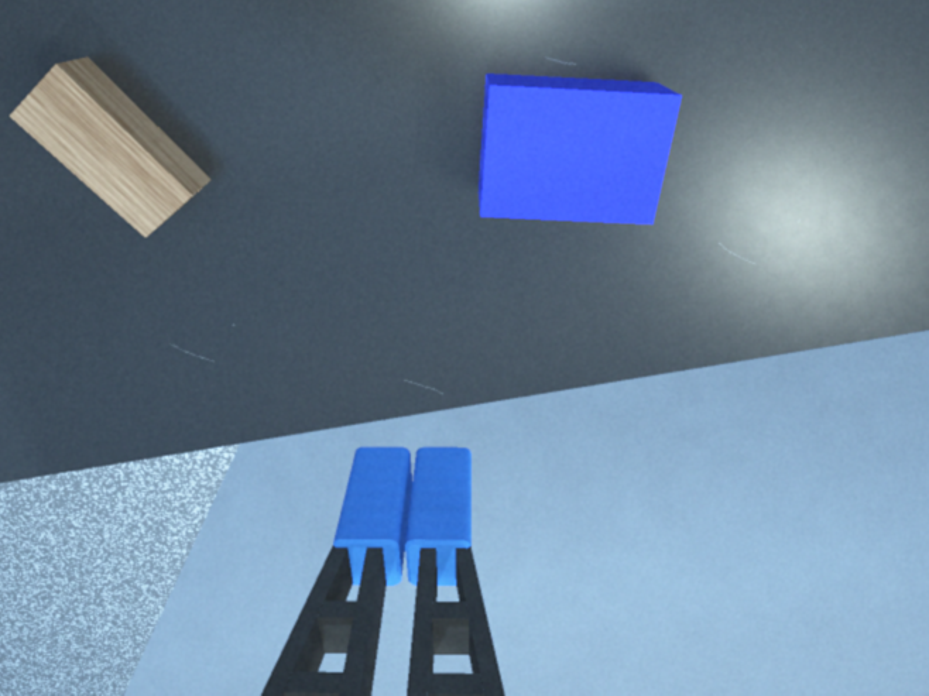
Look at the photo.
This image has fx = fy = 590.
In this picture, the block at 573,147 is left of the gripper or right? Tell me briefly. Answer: The block at 573,147? right.
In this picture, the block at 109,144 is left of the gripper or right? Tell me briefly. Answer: The block at 109,144? left.
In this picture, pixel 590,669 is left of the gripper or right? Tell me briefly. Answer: Pixel 590,669? right.
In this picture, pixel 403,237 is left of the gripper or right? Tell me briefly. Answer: Pixel 403,237? left.
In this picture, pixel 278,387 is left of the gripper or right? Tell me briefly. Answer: Pixel 278,387? left.
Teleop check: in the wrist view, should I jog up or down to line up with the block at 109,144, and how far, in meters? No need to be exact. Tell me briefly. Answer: Estimate: 0.01 meters up.
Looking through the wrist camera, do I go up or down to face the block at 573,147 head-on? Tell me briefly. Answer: Nudge it up.
